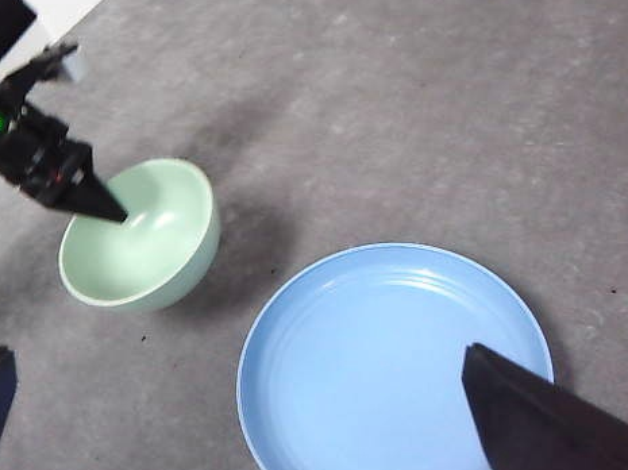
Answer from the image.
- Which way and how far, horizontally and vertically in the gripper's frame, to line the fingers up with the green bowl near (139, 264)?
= 8.5 cm to the left / 15.3 cm down
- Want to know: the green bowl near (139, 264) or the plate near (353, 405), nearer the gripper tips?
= plate
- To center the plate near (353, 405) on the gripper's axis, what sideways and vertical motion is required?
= 7.6 cm to the right / 19.2 cm down
